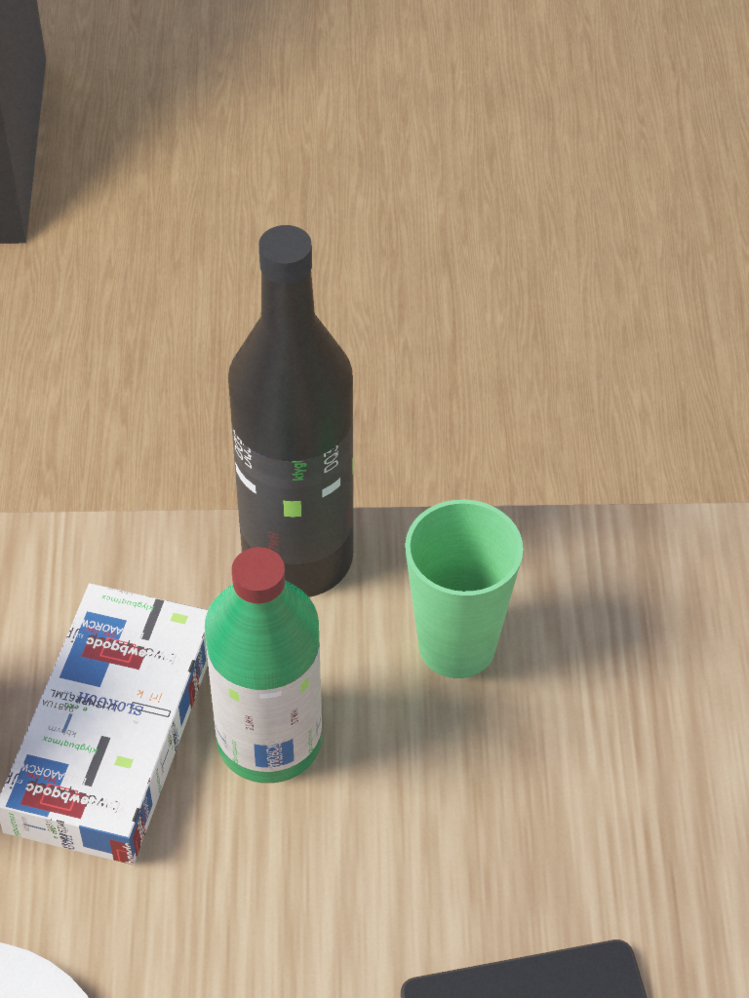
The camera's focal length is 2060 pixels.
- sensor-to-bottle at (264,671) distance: 4 ft
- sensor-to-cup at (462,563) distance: 4 ft
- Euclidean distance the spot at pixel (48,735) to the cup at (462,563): 1 ft
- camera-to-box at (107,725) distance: 4 ft
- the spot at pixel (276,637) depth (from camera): 4 ft
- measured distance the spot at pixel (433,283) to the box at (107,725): 4 ft
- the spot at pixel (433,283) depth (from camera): 8 ft
